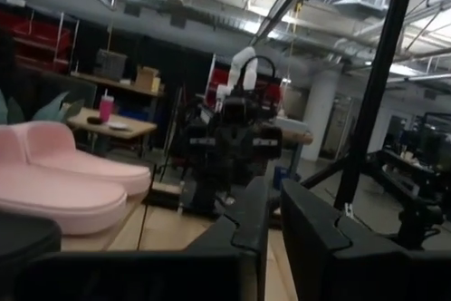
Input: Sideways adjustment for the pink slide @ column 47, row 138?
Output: Left: 26.7 centimeters.
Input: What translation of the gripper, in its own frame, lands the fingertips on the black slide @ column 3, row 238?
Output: Left: 16.2 centimeters, down: 6.2 centimeters, forward: 5.1 centimeters.
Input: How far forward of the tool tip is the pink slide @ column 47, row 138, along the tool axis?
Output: 25.3 centimeters.
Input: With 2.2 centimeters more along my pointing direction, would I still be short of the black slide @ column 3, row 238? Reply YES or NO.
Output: YES.
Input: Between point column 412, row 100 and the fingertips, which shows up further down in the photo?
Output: The fingertips.
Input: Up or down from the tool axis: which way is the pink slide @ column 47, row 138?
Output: Down.
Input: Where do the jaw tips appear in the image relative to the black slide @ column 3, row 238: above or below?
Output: Above.
